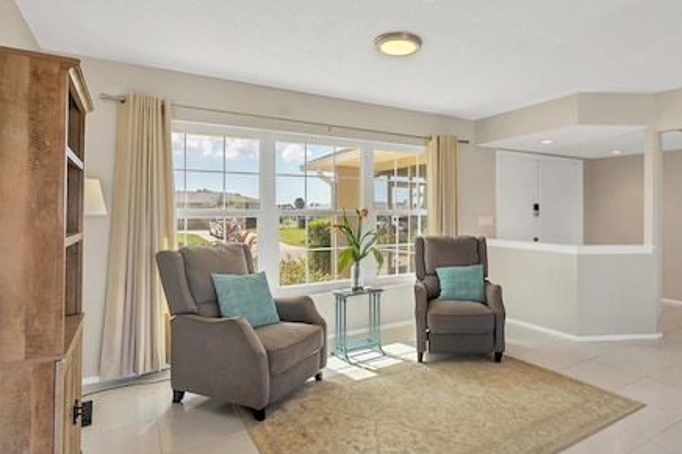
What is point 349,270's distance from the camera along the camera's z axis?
456 cm

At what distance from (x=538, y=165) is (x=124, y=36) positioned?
504cm

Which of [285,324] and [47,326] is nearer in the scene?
[47,326]

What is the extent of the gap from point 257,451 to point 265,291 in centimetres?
114

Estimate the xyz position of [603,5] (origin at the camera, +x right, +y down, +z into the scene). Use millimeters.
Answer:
(1470, -1243, 2175)

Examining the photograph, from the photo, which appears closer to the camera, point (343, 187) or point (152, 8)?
point (152, 8)

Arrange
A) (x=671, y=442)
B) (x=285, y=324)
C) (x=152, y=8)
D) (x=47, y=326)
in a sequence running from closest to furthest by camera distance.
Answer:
(x=47, y=326) → (x=671, y=442) → (x=152, y=8) → (x=285, y=324)

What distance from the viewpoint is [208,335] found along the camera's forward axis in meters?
2.86

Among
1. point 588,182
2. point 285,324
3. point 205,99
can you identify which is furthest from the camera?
point 588,182

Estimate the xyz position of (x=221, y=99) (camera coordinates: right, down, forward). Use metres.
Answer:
(-0.99, -1.10, 3.85)

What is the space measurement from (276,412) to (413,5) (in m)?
2.58

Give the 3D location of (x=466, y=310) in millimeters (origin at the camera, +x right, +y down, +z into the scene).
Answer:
(1059, 694, 3447)

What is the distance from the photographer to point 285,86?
158 inches

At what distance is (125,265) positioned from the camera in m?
3.49

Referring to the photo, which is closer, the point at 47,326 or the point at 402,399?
the point at 47,326

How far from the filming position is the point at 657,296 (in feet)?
12.6

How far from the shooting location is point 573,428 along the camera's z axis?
7.66ft

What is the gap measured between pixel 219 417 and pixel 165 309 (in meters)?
1.13

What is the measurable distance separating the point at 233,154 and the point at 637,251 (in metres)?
3.94

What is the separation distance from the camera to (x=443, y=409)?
8.84ft

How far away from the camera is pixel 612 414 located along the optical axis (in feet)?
8.05

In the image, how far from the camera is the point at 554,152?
220 inches

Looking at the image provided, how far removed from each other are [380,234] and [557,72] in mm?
2383
